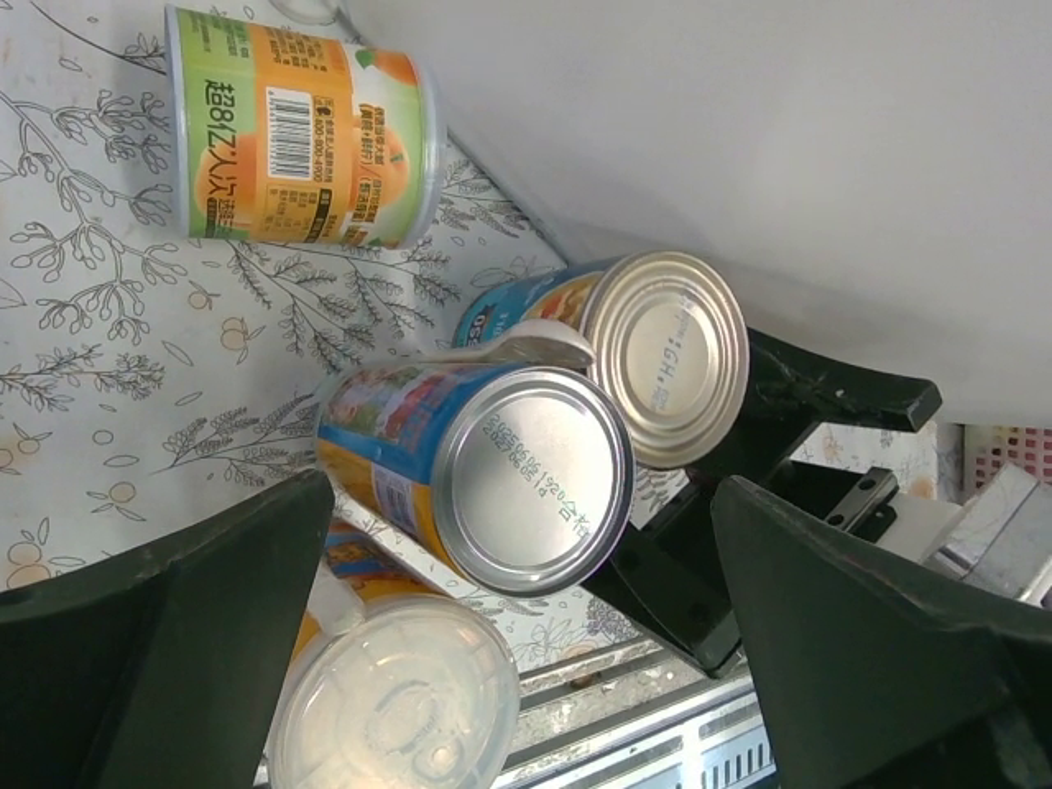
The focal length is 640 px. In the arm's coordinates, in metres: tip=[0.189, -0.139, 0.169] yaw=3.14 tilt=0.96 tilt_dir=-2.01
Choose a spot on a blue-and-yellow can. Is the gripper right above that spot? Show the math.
Blue-and-yellow can: pixel (495, 477)
Spot straight below the gripper: (474, 471)
Gap right in the picture ≈ 0.006 m
Gap up in the picture ≈ -0.002 m
Picture right, in the arm's axes = (cos(yaw), sin(yaw)) = (cos(3.14), sin(3.14)) = (-1.000, 0.002)
Picture up, in the arm's axes = (-sin(yaw), cos(yaw)) = (-0.002, -1.000)
Move = gap right · picture right + gap up · picture up = 0.006 · (-1.000, 0.002) + (-0.002) · (-0.002, -1.000) = (-0.006, 0.002) m
New position = tip + move = (0.189, -0.139) + (-0.006, 0.002) = (0.183, -0.137) m
Length of the move = √((-0.006)² + 0.002²) = 0.006 m
Lined up (within 0.02 m)? 0.006 < 0.02, so yes
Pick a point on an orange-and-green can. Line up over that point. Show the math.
Orange-and-green can: pixel (304, 148)
Spot straight below the gripper: (474, 471)
Gap right in the picture ≈ -0.028 m
Gap up in the picture ≈ 0.099 m
Picture right, in the arm's axes = (cos(yaw), sin(yaw)) = (cos(3.14), sin(3.14)) = (-1.000, 0.002)
Picture up, in the arm's axes = (-sin(yaw), cos(yaw)) = (-0.002, -1.000)
Move = gap right · picture right + gap up · picture up = -0.028 · (-1.000, 0.002) + 0.099 · (-0.002, -1.000) = (0.028, -0.099) m
New position = tip + move = (0.189, -0.139) + (0.028, -0.099) = (0.217, -0.238) m
Length of the move = √(0.028² + (-0.099)²) = 0.103 m
Lined up to begin with (within 0.02 m)? 0.103 ≥ 0.02, so no
